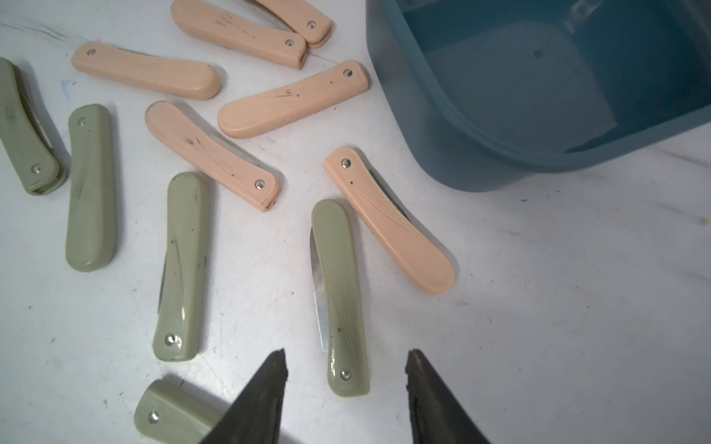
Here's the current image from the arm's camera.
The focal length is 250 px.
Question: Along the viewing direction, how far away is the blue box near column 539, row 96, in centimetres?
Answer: 16.6 cm from the camera.

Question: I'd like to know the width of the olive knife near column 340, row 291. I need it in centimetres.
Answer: 2.5 cm or so.

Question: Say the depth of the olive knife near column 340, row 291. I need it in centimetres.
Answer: Approximately 13.8 cm.

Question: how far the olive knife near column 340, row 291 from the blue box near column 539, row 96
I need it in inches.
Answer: Approximately 7.0 in.

